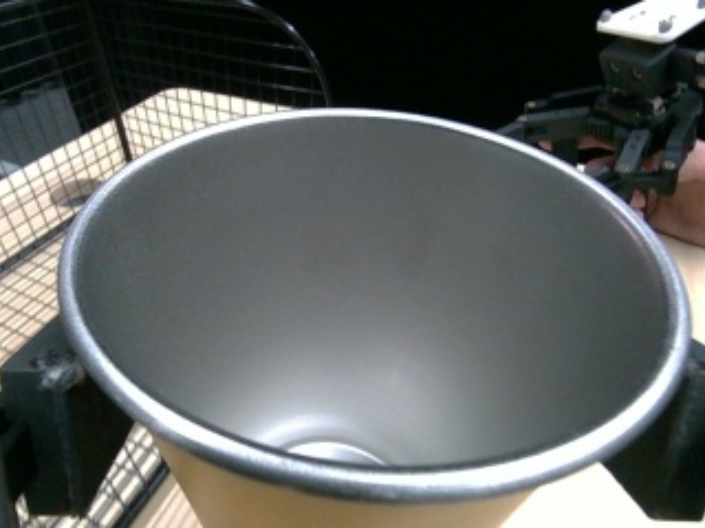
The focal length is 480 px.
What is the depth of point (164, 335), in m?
0.088
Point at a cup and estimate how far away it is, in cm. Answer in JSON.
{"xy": [373, 320], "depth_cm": 11.7}
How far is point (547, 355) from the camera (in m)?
0.080
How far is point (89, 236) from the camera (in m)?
0.066
